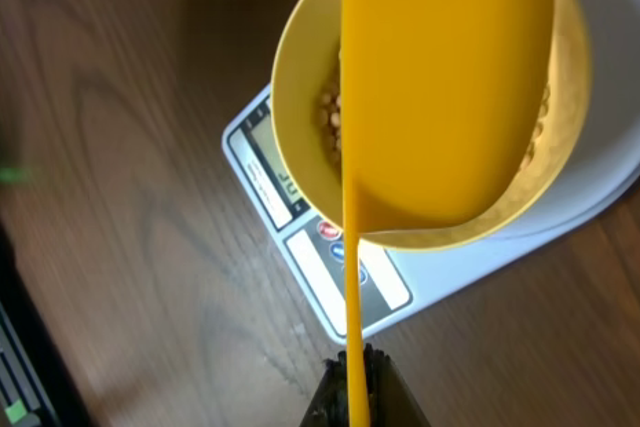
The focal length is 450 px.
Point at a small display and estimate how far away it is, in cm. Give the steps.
Position in the image: (259, 128)
Edge pixels: (259, 122), (291, 202)
Span in the image = √((291 - 259)² + (202 - 122)²) = 86 px
True span ≈ 5.1 cm
Depth = focal length · true span / span in the image = 450 · 5.1 / 86 = 26.7 cm
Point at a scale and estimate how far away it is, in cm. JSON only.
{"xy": [405, 278], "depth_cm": 23.6}
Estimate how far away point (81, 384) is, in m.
0.373
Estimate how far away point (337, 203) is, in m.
0.184
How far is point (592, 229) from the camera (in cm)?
22.1
